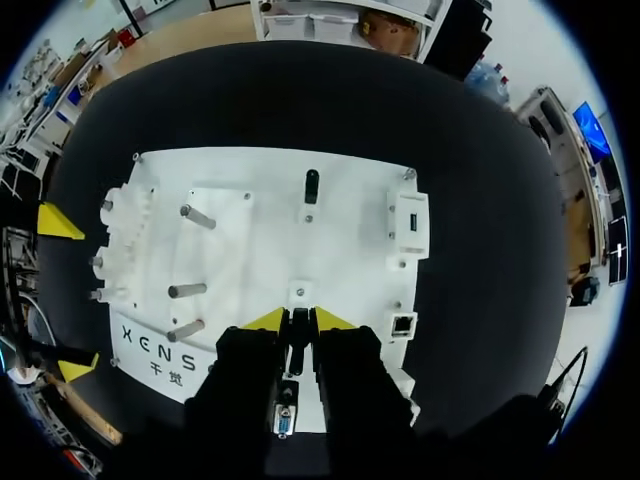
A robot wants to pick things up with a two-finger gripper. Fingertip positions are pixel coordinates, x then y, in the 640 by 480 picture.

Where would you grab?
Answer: [[368, 325], [420, 320]]

